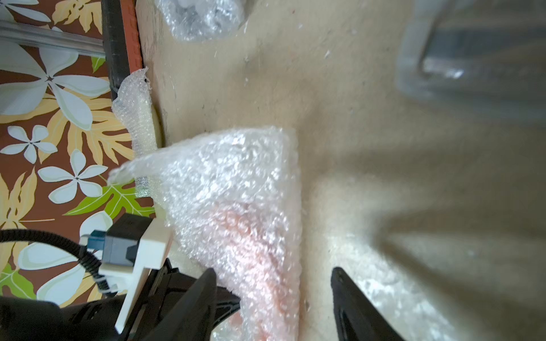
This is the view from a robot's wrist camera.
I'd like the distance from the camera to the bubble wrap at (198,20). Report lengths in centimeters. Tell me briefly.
The bubble wrap at (198,20) sits about 15.7 centimetres away.
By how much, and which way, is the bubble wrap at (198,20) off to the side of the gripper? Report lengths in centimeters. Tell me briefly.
Should be 6.2 centimetres left.
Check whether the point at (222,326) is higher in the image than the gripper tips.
No.
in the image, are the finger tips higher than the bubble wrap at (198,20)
No.
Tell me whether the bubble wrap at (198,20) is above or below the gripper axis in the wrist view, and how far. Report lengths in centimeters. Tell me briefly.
Should be 12.0 centimetres up.
